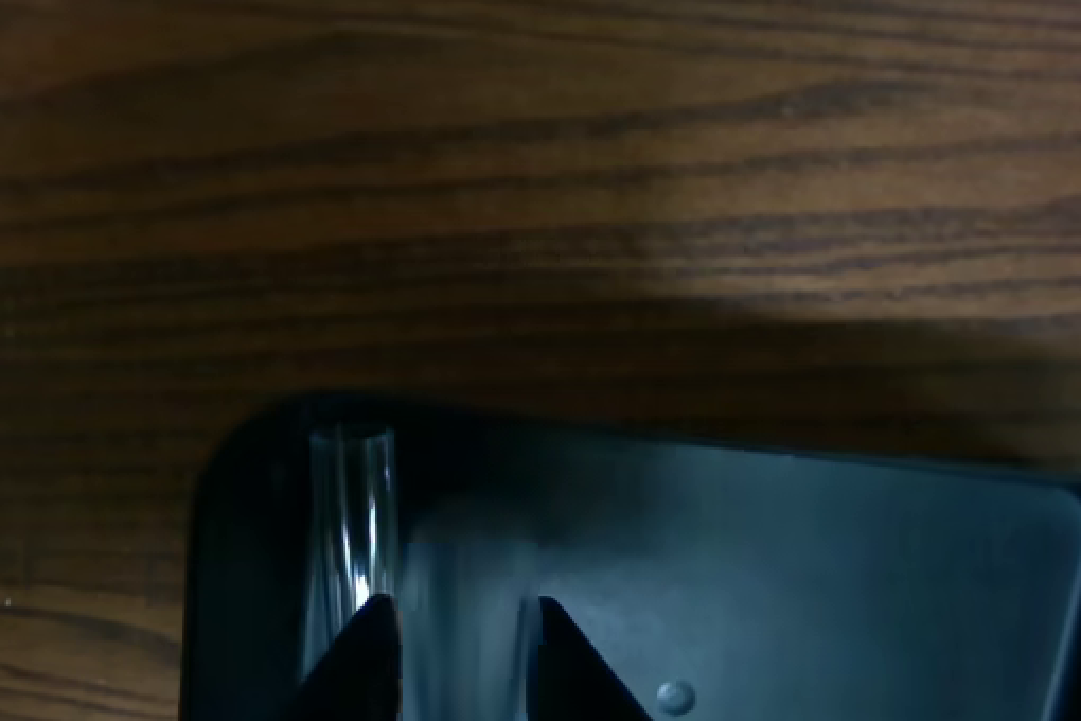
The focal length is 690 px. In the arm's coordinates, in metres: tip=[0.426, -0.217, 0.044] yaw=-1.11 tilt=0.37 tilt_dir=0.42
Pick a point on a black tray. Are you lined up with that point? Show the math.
Black tray: at (853, 618)
Going straight down, the gripper lands at: (458, 533)
Offset right in the picture ≈ 0.085 m
Offset up in the picture ≈ -0.015 m
Picture right, in the arm's axes = (cos(yaw), sin(yaw)) = (cos(-1.11), sin(-1.11)) = (0.445, -0.896)
Picture up, in the arm's axes = (-sin(yaw), cos(yaw)) = (0.896, 0.445)
Move = offset right * picture right + offset up * picture up = 0.085 * (0.445, -0.896) + (-0.015) * (0.896, 0.445) = (0.024, -0.083) m
New position = tip + move = (0.426, -0.217) + (0.024, -0.083) = (0.450, -0.300) m
Length of the move = sqrt(0.024^2 + (-0.083)^2) = 0.086 m
Lined up (within 0.02 m)? 0.086 >= 0.02, so no
